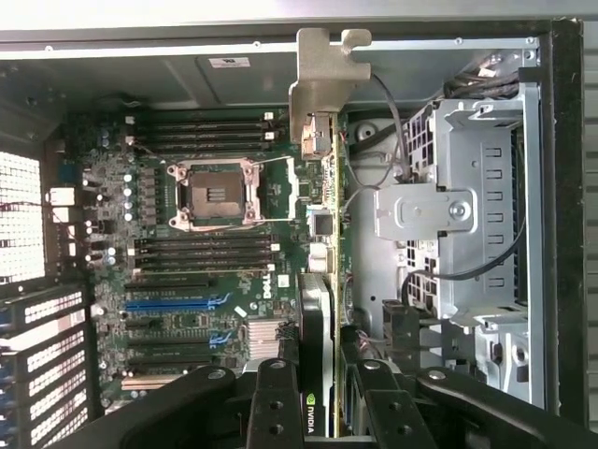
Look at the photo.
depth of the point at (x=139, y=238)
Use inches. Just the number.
15
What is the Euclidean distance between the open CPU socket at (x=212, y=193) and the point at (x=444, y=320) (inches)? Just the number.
10
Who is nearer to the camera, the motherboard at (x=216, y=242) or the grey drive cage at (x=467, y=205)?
grey drive cage
